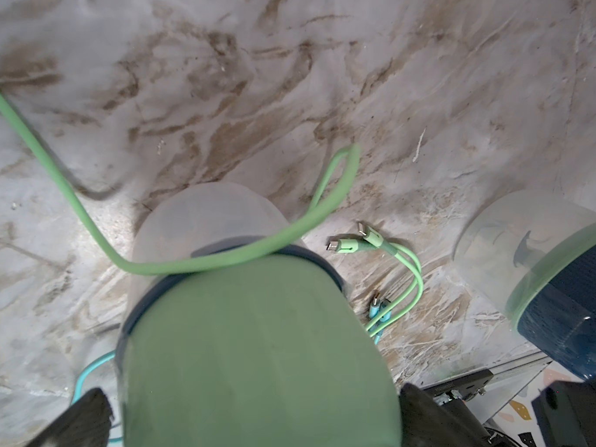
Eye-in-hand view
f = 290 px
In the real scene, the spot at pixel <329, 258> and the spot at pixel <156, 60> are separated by 147 mm, point to point.
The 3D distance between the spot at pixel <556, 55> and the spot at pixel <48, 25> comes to 249 mm.
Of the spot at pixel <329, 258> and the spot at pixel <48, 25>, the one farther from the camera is the spot at pixel <329, 258>.
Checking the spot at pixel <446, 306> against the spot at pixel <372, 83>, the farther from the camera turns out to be the spot at pixel <446, 306>.
